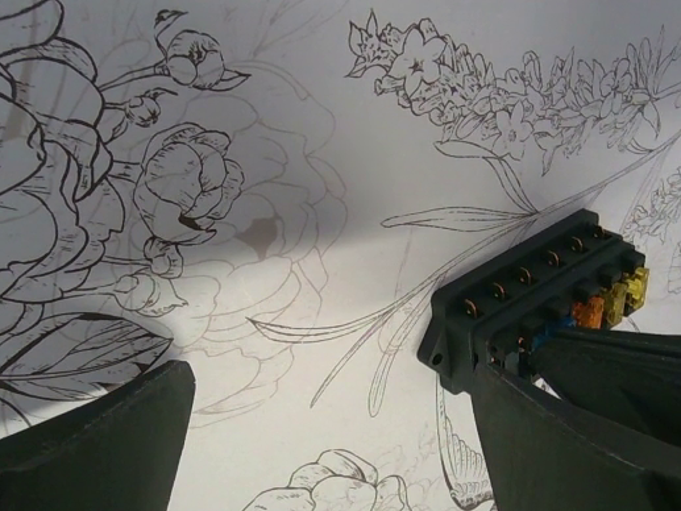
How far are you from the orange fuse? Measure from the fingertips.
Approximately 124 millimetres.
